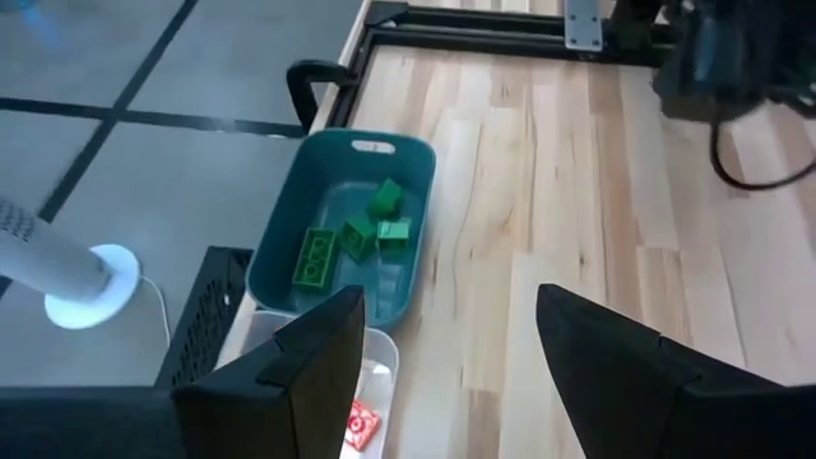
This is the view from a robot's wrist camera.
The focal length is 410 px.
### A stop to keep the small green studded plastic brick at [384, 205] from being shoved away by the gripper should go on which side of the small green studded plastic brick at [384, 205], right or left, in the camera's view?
left

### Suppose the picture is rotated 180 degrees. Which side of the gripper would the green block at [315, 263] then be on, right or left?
right

